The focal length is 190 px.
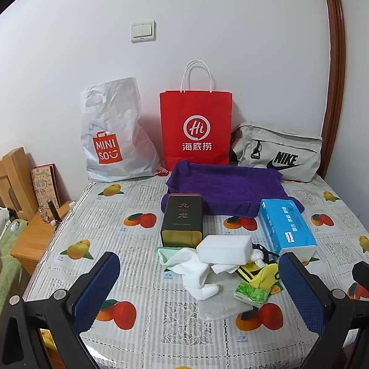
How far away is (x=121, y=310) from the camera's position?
25.6cm

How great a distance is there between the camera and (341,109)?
58.1 cm

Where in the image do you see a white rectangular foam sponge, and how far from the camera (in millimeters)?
[224,248], 271 millimeters

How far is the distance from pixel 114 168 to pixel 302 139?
659 millimetres

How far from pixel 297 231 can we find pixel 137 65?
0.717 meters

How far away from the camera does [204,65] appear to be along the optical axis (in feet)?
1.947

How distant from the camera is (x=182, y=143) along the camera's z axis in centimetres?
62.3

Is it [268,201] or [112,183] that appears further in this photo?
[112,183]

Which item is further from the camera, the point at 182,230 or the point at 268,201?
the point at 268,201

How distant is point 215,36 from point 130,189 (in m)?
0.621

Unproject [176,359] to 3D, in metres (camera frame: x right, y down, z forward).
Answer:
(-0.018, 0.249, 0.185)

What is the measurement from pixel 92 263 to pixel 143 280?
12.4 centimetres

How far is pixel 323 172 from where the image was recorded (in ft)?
2.469

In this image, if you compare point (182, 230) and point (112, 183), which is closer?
point (182, 230)

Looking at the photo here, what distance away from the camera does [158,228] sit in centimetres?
43.3

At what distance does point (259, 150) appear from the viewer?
0.604 meters

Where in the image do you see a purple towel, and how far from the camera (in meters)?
(221, 187), 0.571 meters

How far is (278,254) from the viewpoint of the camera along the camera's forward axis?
1.013 feet

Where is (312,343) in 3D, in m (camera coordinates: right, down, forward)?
(0.204, 0.255, 0.168)
